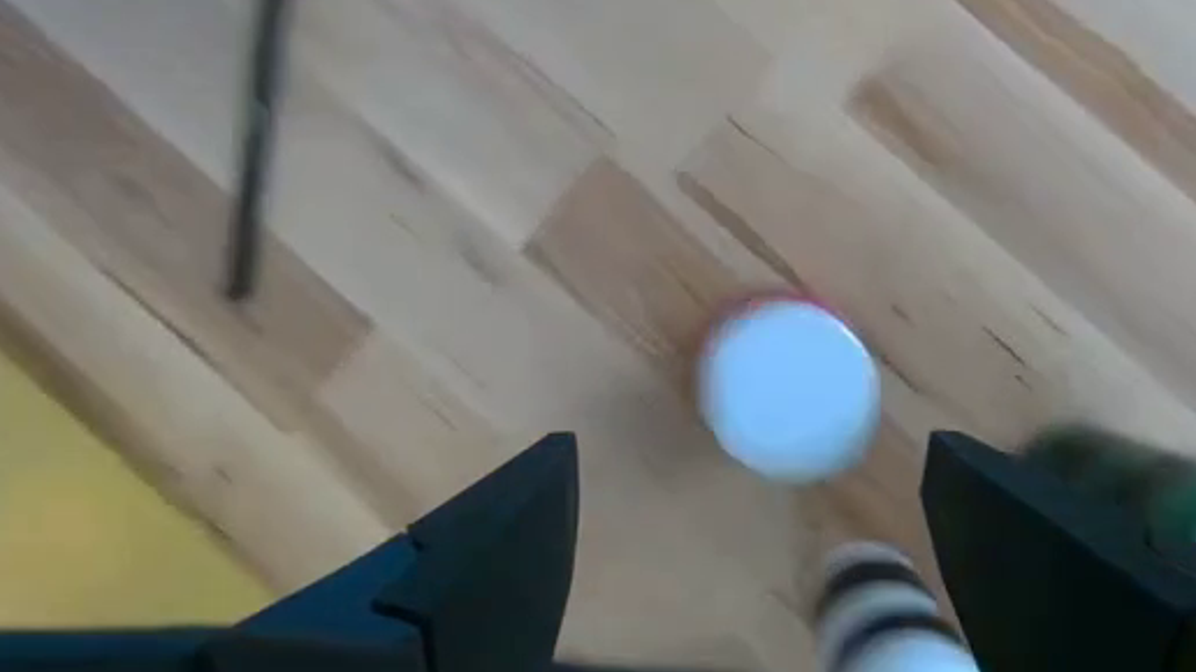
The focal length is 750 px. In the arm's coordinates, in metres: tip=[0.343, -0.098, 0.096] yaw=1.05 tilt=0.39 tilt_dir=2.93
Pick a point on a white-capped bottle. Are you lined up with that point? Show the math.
White-capped bottle: pixel (789, 388)
Where the gripper would land: (766, 449)
Gap right in the picture ≈ 0.004 m
Gap up in the picture ≈ 0.009 m
Picture right, in the arm's axes = (cos(yaw), sin(yaw)) = (cos(1.05), sin(1.05)) = (0.498, 0.867)
Picture up, in the arm's axes = (-sin(yaw), cos(yaw)) = (-0.867, 0.498)
Move = gap right * picture right + gap up * picture up = 0.004 * (0.498, 0.867) + 0.009 * (-0.867, 0.498) = (-0.006, 0.008) m
Goal = tip + move = (0.343, -0.098) + (-0.006, 0.008) = (0.337, -0.090) m
Distance to move = sqrt((-0.006)^2 + 0.008^2) = 0.010 m
Lined up (within 0.02 m)? 0.010 < 0.02, so yes
